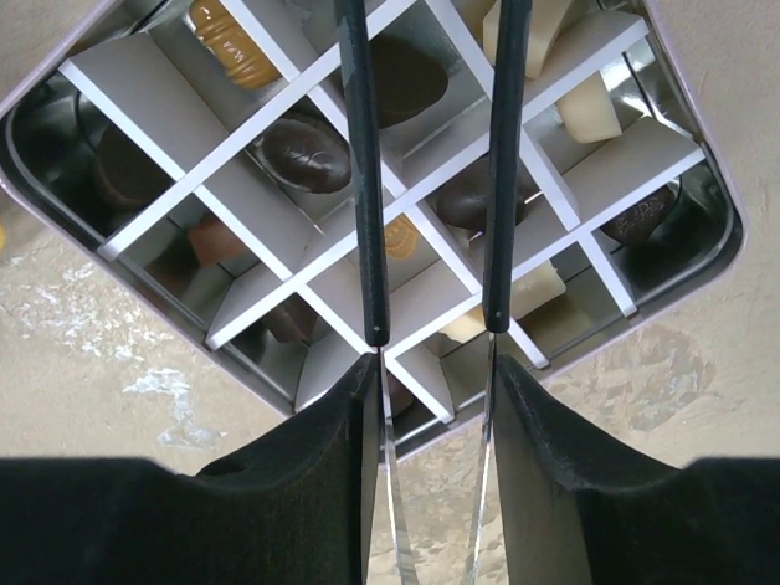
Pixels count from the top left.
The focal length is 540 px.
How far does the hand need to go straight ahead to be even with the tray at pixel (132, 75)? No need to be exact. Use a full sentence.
The fingertips would come level with the tray at pixel (132, 75) after a forward move of 8 centimeters.
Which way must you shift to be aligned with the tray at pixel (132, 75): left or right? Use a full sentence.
From the hand's current position, the tray at pixel (132, 75) is to the left.
